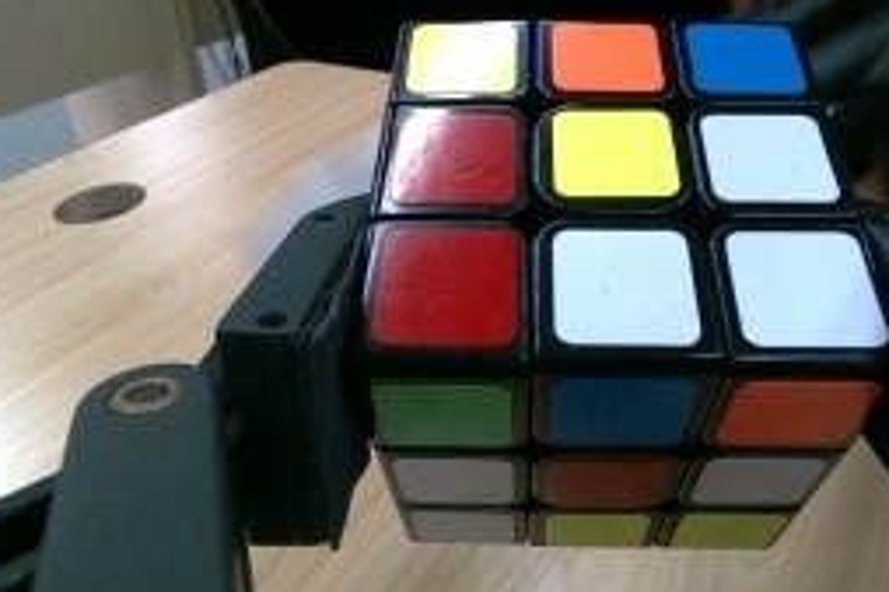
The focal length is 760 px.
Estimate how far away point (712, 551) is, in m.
0.223
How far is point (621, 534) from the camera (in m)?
0.105
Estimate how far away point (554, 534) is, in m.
0.104
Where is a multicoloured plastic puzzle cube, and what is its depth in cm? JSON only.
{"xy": [624, 345], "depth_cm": 7.8}
